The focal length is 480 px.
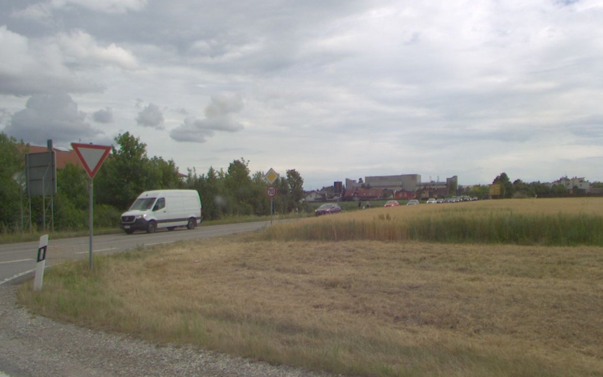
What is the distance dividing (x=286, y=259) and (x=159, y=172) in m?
35.2

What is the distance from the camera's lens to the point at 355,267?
37.1 ft

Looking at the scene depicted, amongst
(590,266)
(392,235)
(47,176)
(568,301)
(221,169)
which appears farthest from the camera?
(221,169)

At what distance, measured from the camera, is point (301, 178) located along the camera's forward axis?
74.2 m

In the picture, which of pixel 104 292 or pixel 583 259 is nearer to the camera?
pixel 104 292

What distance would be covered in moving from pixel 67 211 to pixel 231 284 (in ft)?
104

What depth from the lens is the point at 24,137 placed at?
4067cm

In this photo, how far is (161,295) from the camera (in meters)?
8.08

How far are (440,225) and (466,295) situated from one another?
32.5 ft

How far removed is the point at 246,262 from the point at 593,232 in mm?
11551

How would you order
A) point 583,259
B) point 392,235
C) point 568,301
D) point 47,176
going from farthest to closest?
1. point 47,176
2. point 392,235
3. point 583,259
4. point 568,301

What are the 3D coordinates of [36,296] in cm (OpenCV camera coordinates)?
(-421, 166, 781)

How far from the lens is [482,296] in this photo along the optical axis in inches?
303

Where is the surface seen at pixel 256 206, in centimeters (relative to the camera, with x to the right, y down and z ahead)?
(-554, 224, 6054)

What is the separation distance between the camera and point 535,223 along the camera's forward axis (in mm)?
16256

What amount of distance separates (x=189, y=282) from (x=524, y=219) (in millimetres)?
12023

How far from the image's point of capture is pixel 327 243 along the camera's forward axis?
664 inches

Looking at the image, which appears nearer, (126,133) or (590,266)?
(590,266)

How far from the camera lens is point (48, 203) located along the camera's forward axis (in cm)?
3540

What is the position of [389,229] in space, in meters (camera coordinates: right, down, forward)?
(3.32, 1.48, 17.65)

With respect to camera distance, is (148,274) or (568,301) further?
(148,274)

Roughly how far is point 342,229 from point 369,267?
7.17 metres

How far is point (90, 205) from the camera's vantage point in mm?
41007
